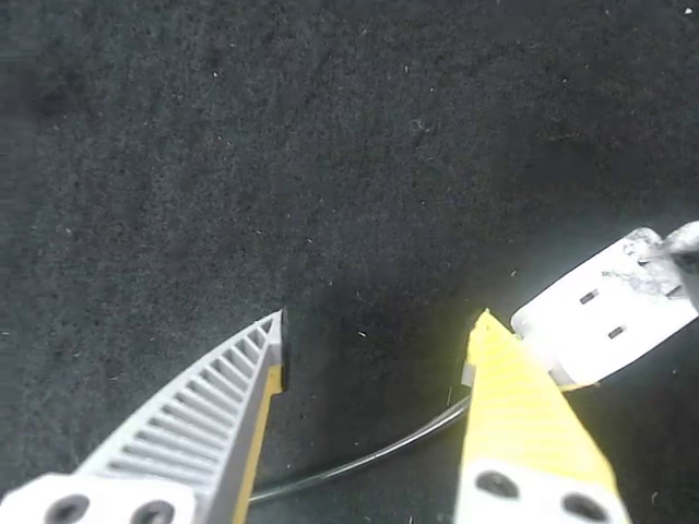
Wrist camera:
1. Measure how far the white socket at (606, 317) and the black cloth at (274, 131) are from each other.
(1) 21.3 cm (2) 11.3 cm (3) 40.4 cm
2
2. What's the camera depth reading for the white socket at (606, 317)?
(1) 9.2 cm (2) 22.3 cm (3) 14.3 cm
3
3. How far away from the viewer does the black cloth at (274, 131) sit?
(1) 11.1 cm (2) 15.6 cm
2
